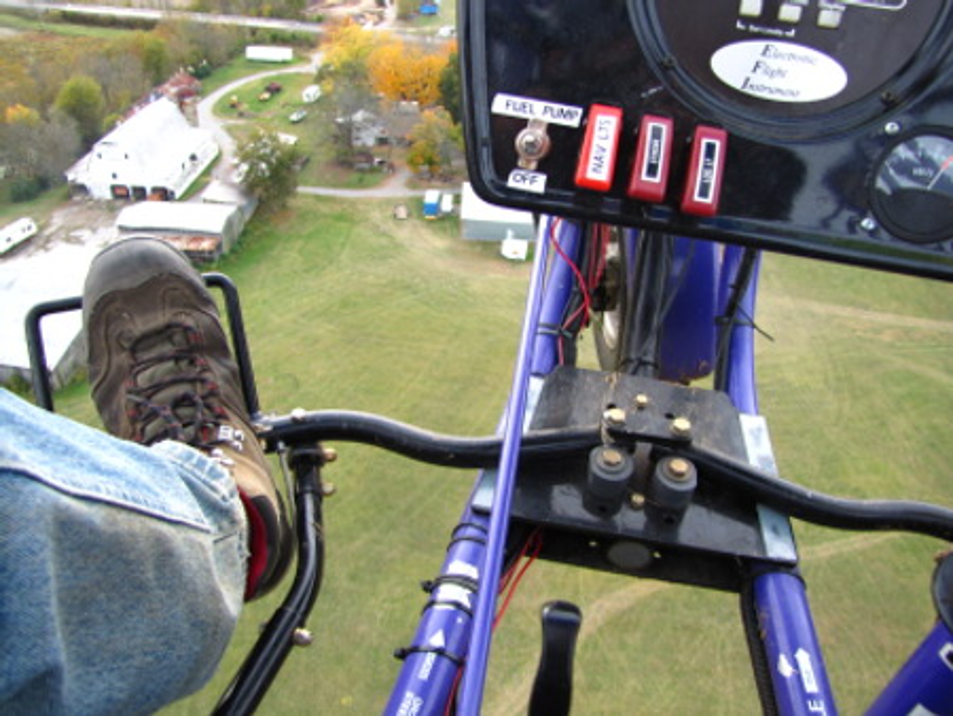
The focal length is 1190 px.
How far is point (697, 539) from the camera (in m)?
0.887
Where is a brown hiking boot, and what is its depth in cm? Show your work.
Position in the image: (176, 382)
Opposite edges: (109, 246), (282, 573)
Span in the image = sqrt((282 - 109)^2 + (573 - 246)^2) = 370 px
True span: about 29.0 cm
Depth = focal length * true span / span in the image = 1190 * 29.0 / 370 = 93.3 cm
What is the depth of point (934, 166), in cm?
89.3
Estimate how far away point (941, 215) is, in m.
0.895
